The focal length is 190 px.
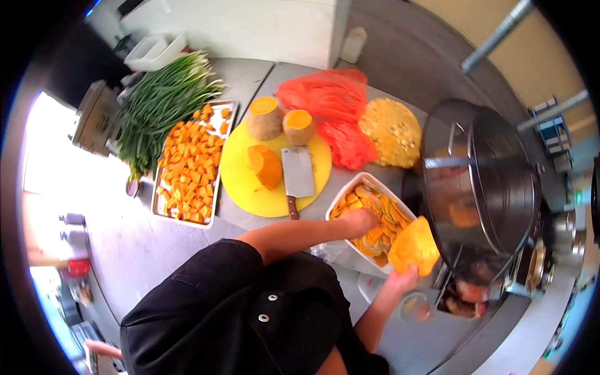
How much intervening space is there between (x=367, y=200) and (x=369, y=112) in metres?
0.32

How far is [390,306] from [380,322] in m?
0.05

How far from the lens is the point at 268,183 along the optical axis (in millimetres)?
603

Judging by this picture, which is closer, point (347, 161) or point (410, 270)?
point (410, 270)

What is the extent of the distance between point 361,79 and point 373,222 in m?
0.59

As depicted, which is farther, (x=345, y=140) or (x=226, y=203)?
(x=226, y=203)

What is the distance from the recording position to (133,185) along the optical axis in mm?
1331

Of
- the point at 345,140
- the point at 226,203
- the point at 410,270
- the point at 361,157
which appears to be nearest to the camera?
the point at 410,270

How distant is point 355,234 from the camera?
0.50 meters

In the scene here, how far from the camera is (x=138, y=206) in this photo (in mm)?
1377

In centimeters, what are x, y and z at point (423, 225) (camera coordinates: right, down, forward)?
(32.7, 7.7, 51.5)

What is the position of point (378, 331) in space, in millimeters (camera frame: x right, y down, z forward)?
(159, 328, 379)

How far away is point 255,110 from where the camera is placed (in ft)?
1.89

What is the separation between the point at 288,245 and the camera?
1.186ft

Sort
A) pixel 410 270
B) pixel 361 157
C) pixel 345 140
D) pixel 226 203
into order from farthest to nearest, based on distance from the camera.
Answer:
pixel 226 203 > pixel 361 157 > pixel 345 140 > pixel 410 270

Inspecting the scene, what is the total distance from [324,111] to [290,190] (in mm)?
302

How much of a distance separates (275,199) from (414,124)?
63.5cm

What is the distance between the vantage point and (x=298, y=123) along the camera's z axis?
0.58 m

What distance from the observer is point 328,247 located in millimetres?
662

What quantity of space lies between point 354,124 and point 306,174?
10.52 inches

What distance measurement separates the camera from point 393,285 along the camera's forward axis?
0.42m

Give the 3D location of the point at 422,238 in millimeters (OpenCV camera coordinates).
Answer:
(324, 117, 509)

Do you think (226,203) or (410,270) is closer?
(410,270)
